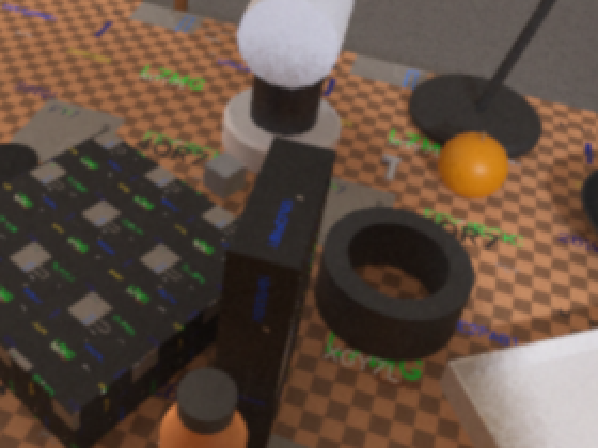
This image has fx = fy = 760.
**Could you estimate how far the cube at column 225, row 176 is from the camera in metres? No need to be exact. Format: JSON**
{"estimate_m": 0.65}

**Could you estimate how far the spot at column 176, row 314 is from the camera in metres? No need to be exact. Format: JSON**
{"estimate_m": 0.51}

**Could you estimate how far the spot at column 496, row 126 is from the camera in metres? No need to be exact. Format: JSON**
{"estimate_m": 0.77}

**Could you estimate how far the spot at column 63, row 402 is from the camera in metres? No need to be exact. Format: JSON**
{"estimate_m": 0.45}

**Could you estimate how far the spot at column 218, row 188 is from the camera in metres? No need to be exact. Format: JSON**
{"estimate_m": 0.66}

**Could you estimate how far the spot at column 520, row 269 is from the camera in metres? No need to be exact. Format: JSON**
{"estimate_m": 0.66}

